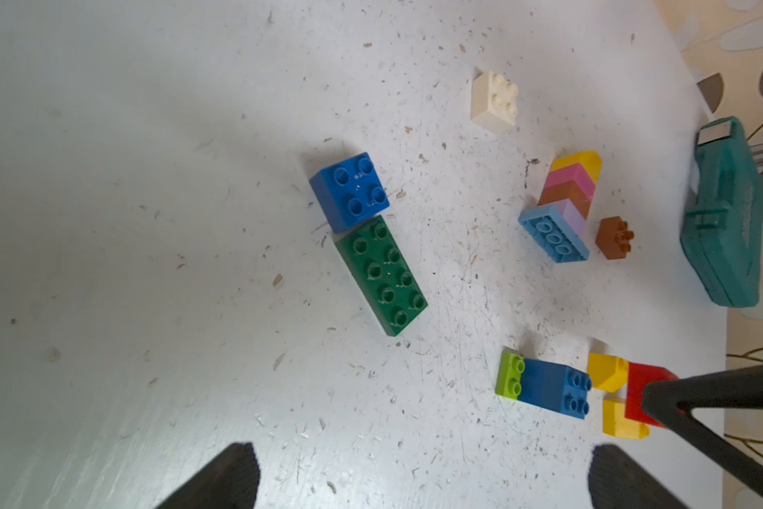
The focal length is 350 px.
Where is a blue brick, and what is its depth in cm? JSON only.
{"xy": [348, 188], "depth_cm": 18.7}
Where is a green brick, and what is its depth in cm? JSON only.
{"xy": [368, 248], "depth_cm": 19.8}
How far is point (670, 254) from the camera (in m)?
0.49
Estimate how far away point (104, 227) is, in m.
0.14
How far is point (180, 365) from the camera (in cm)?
15.4
